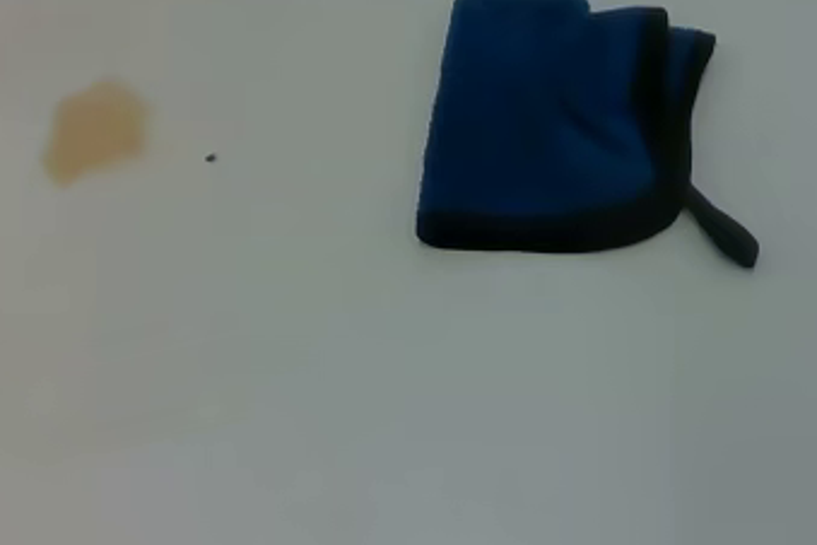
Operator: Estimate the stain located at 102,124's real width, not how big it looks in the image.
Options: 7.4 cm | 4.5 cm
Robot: 4.5 cm
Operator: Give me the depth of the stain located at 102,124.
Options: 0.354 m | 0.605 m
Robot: 0.605 m
